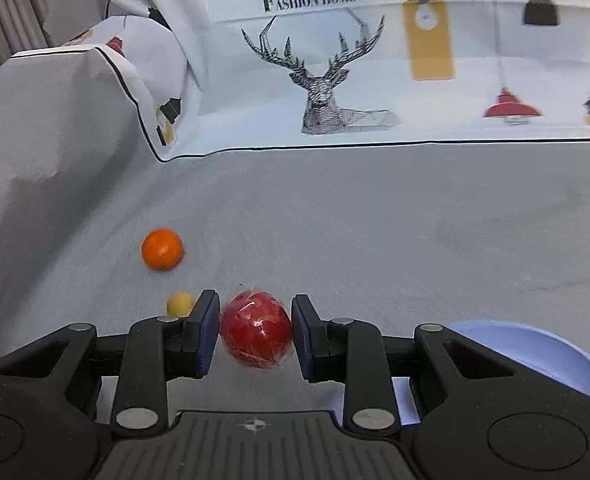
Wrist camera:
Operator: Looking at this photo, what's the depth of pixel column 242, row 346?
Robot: around 13.4cm
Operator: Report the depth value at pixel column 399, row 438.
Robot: around 5.8cm
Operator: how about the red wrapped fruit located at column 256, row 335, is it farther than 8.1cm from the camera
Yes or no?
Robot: yes
